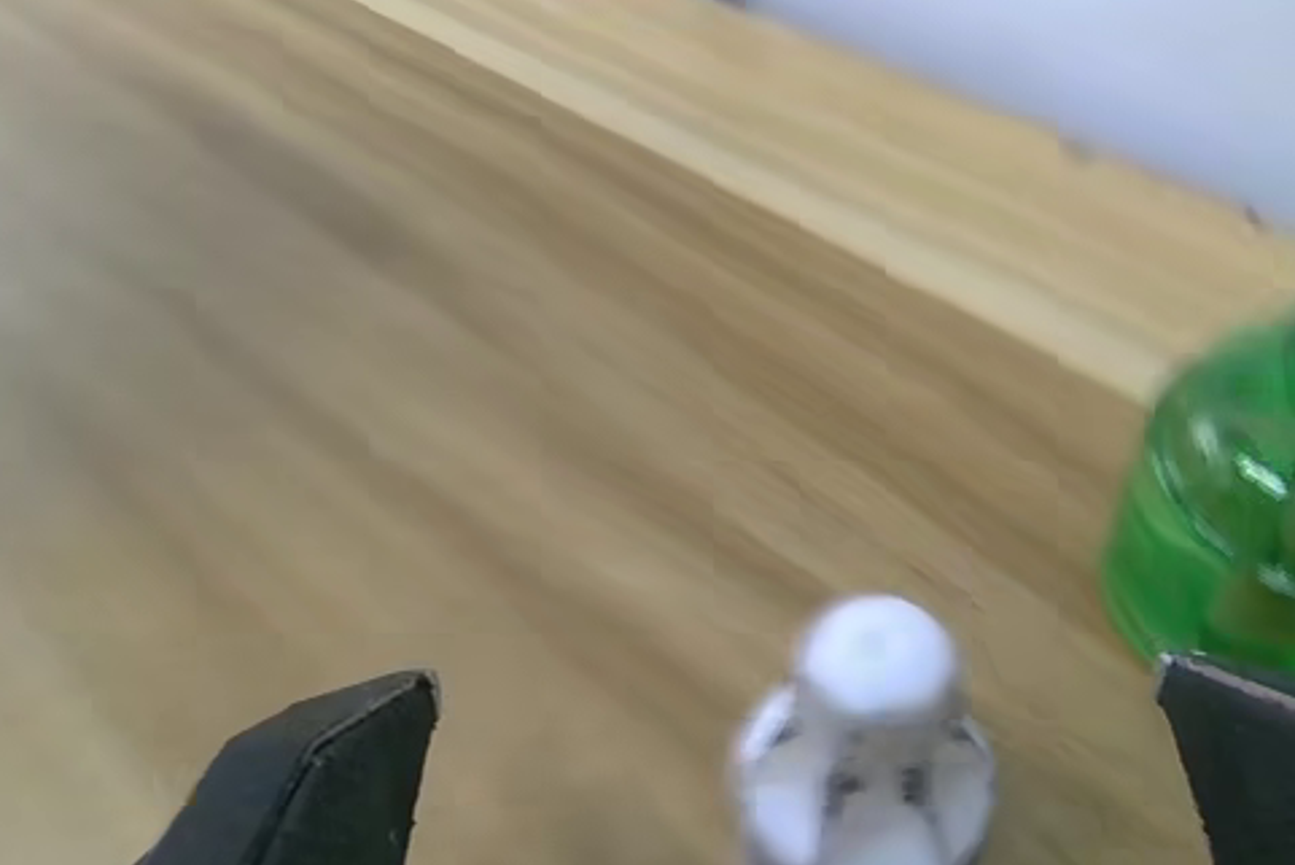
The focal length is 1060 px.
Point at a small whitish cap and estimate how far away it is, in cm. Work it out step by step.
Location: (879, 658)
Edges: (798, 661), (957, 661)
Span in pixels = 957 - 798 = 159 px
Physical span ≈ 1.5 cm
Distance = focal length * physical span / span in pixels = 1060 * 1.5 / 159 = 10.0 cm
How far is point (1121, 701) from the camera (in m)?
0.131
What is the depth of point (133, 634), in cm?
13.9
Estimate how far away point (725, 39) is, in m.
0.241
